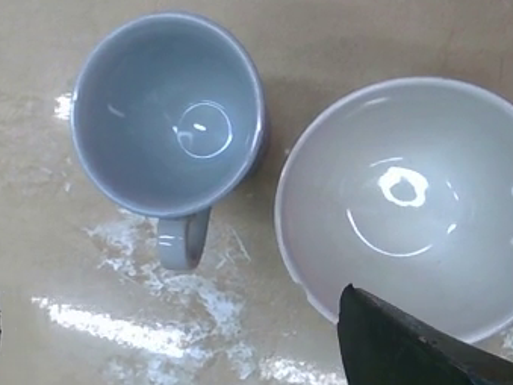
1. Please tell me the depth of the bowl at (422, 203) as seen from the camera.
roughly 30.3 centimeters
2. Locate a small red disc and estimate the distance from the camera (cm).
I can't find the small red disc in this picture.
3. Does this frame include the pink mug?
no
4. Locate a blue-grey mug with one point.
(168, 131)
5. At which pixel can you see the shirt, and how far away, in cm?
This photo doesn't show any shirt.
